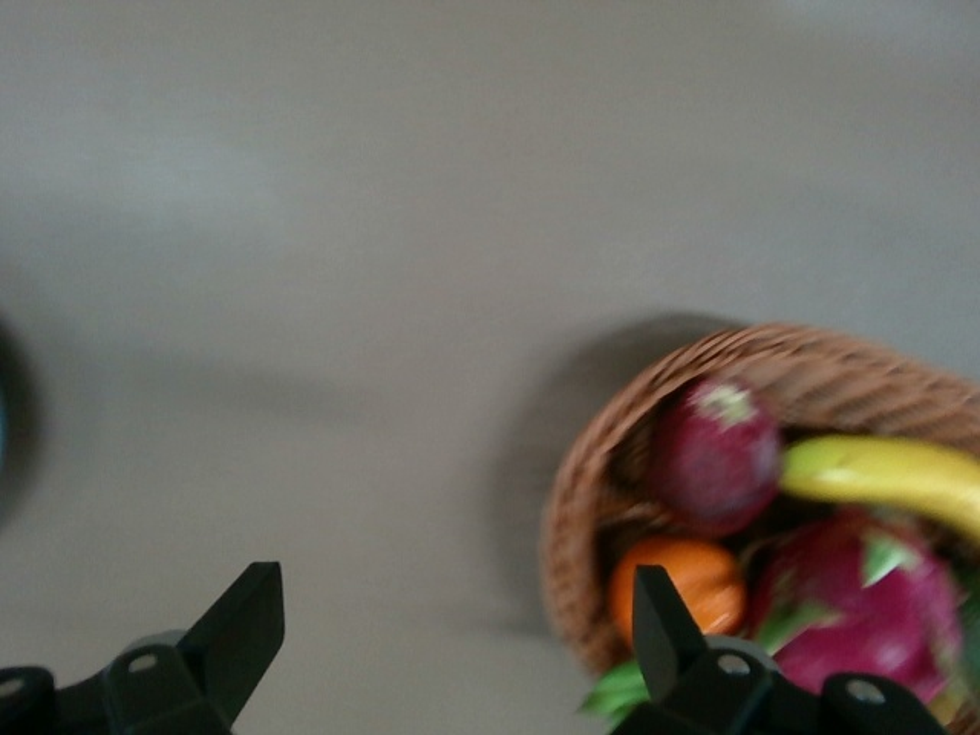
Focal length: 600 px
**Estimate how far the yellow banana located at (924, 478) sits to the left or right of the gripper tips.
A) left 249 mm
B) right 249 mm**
B

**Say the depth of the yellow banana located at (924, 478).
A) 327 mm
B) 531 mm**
A

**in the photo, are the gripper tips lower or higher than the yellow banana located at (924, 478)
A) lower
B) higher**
A

